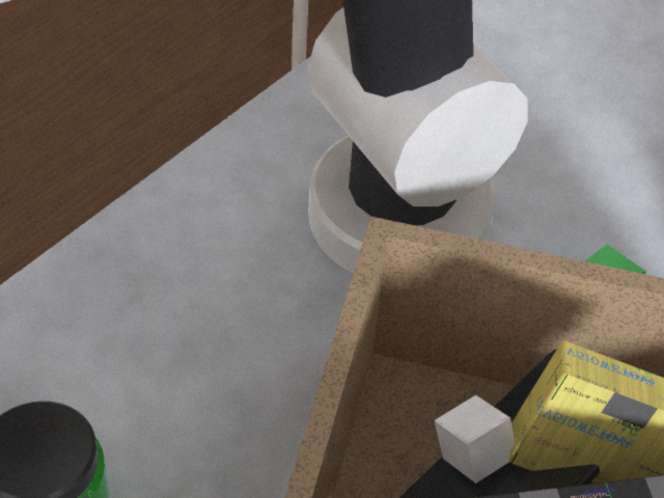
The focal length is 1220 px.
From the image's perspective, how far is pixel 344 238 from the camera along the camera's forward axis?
84.2 centimetres

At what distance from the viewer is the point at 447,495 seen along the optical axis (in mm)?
663

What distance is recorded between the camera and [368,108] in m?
0.77

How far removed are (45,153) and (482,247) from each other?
1.62m

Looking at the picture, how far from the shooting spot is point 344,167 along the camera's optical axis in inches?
34.81

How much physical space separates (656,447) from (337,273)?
0.958 feet

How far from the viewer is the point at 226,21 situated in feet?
8.16

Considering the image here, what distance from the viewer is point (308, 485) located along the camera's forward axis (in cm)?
61.2

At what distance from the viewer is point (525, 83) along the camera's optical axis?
1010 millimetres

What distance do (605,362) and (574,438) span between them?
0.04 meters

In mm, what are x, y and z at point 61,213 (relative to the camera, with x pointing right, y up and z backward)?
(-472, 63, -2113)

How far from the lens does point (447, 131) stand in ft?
2.49

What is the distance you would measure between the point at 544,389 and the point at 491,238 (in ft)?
0.87

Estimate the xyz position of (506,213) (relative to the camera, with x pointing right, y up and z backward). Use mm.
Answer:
(130, 27, -910)

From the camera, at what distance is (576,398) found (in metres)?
0.63

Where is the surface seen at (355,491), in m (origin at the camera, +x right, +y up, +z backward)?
(0.014, -0.148, -0.744)

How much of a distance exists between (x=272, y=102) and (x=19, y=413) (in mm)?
412
